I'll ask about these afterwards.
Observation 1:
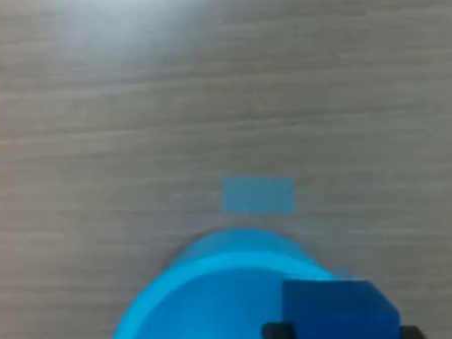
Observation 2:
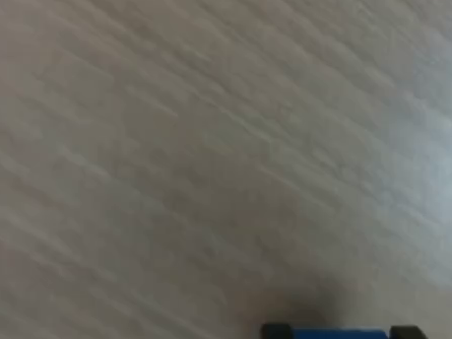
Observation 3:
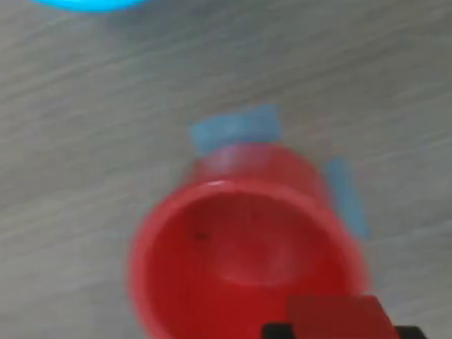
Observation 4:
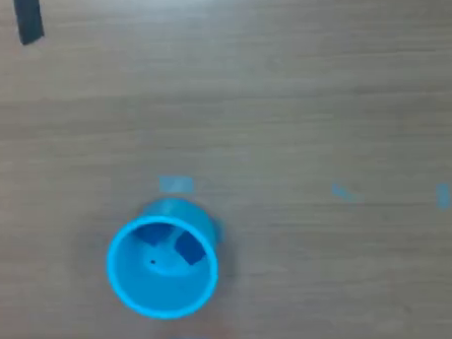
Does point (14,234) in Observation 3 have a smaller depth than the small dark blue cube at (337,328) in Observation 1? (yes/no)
No

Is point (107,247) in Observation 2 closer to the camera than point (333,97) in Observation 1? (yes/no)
Yes

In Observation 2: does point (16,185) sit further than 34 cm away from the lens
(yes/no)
No

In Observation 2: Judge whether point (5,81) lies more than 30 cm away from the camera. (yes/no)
No

